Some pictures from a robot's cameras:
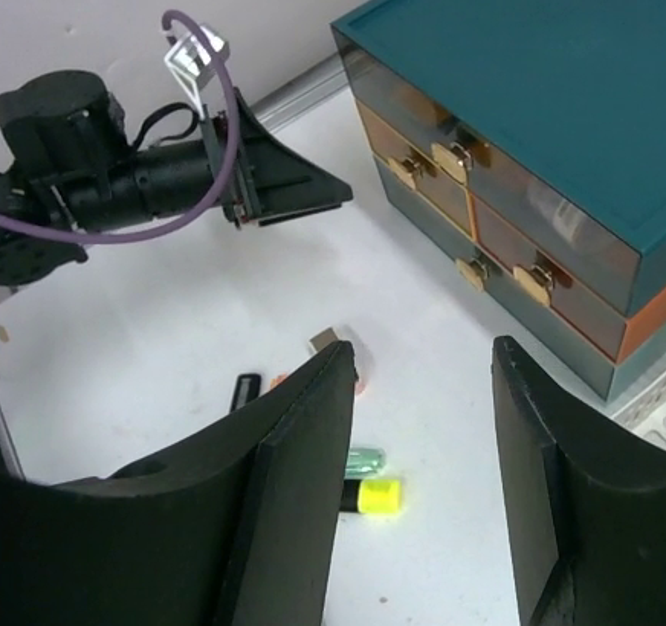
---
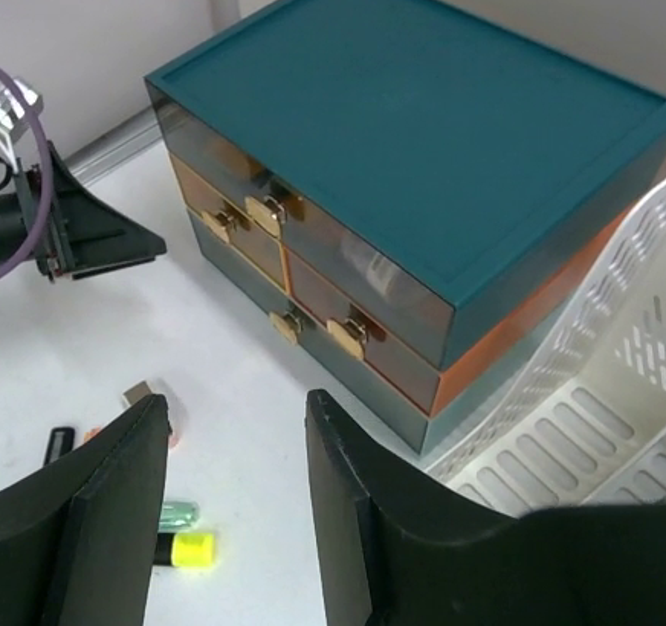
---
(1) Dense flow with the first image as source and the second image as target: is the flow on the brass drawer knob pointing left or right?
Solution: left
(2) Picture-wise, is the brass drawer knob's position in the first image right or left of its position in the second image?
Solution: right
